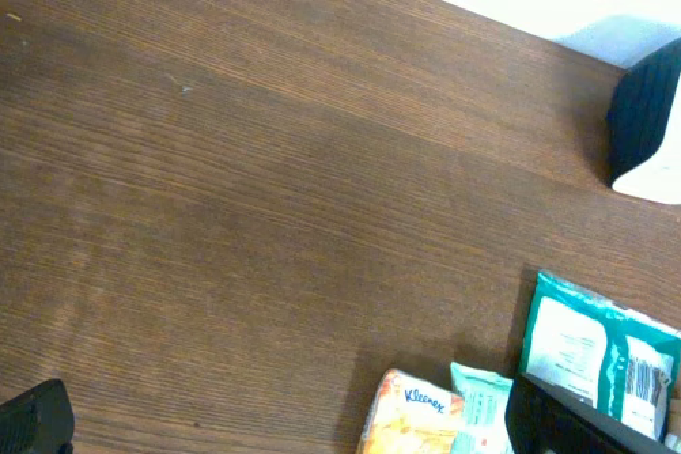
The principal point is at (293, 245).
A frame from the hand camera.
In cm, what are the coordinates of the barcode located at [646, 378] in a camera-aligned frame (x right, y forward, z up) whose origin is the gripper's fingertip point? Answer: (27.9, 24.7, -7.1)
